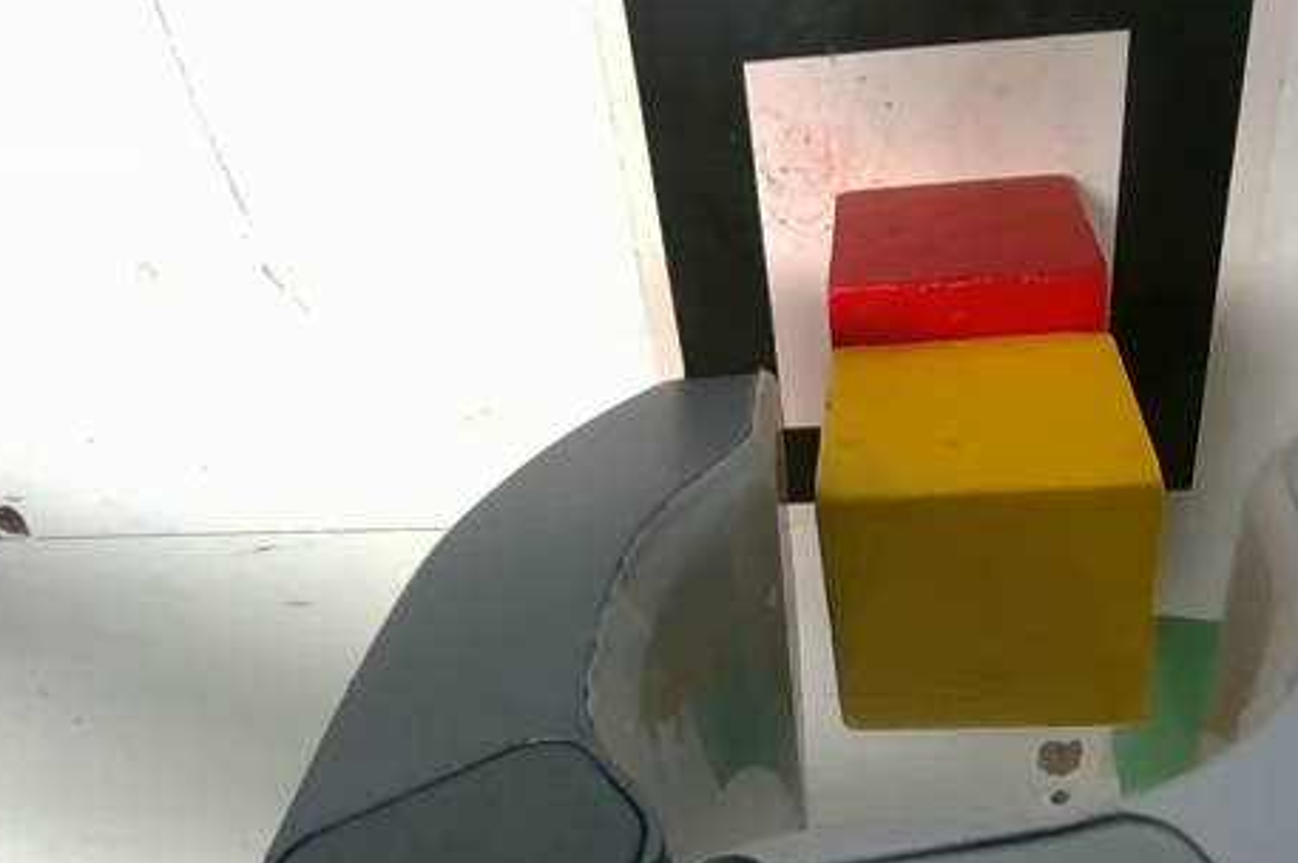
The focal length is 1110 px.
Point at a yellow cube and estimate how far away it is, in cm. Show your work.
Position in the image: (986, 466)
Endpoints: (822, 535), (1160, 528)
Size in the image = √((1160 − 822)² + (535 − 528)²) = 338 px
True size ≈ 3.9 cm
Distance = focal length × true size ÷ size in the image = 1110 × 3.9 ÷ 338 = 12.8 cm
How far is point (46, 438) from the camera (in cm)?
23.9
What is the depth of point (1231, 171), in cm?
18.4
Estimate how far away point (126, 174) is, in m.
0.202
